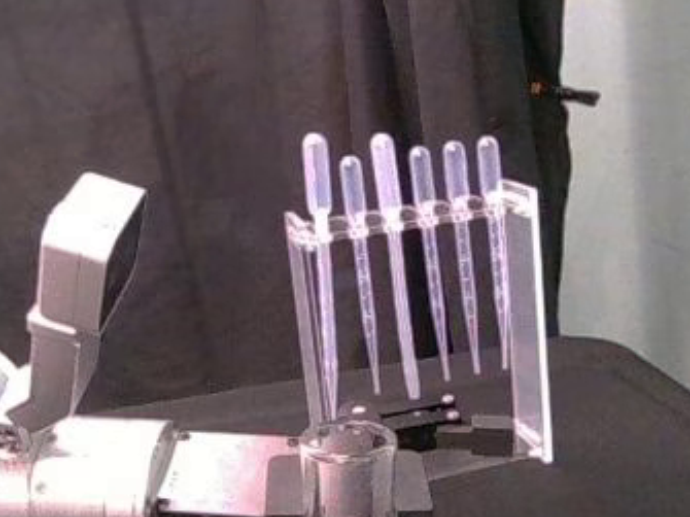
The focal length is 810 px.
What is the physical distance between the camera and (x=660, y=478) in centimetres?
54.5

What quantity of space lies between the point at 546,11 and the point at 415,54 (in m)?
0.340

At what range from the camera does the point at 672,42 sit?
105.2cm

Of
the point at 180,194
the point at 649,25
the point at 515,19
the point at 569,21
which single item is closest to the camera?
the point at 515,19

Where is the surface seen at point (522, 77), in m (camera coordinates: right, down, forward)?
(0.192, -0.198, 0.881)

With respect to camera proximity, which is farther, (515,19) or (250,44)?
(250,44)

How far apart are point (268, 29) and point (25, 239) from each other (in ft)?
1.595

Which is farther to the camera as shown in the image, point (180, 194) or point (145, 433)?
point (180, 194)

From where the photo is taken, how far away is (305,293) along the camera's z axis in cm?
52.1

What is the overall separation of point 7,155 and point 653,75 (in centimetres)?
92.9

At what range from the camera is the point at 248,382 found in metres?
1.285

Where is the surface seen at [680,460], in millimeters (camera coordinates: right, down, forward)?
(222, 133, 563)

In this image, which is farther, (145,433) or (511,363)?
(511,363)

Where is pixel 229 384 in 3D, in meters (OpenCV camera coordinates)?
(-0.183, 0.196, 1.286)

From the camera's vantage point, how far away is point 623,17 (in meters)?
1.154

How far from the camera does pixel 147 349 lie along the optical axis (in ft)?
4.144

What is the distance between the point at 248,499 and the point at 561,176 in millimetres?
932

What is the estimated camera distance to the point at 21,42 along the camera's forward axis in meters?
1.126

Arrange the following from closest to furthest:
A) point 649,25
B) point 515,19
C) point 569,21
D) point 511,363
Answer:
point 511,363
point 515,19
point 649,25
point 569,21

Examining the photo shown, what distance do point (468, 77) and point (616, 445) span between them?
0.406 m

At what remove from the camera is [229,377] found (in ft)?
4.208

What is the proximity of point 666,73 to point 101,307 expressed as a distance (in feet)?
3.254

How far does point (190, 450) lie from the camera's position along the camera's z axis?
357 millimetres
